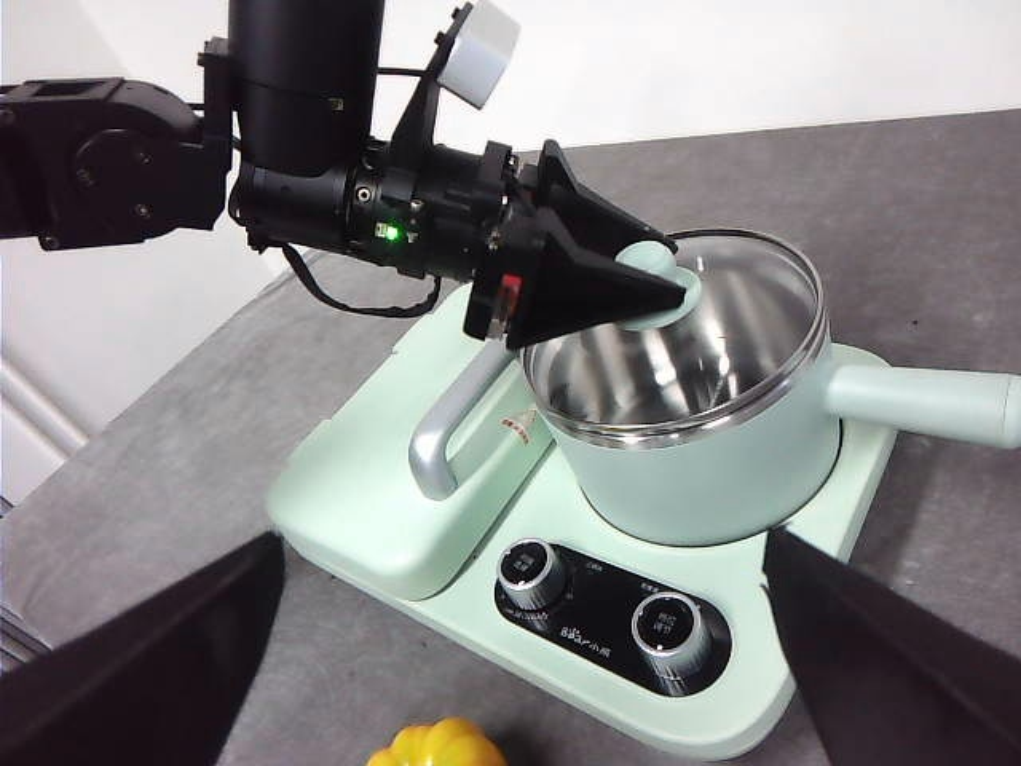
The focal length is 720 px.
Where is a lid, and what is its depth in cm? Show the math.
Position in the image: (774, 302)
Edges: (573, 433), (805, 258)
Apparent size = √((805 − 573)² + (433 − 258)²) = 291 px
Actual size ≈ 14.9 cm
Distance from the camera = focal length × actual size ÷ apparent size = 720 × 14.9 ÷ 291 = 36.9 cm
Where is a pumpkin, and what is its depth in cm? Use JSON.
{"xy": [449, 742], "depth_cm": 36.0}
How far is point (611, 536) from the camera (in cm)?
40.7
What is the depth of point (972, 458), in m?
0.420
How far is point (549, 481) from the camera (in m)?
0.455
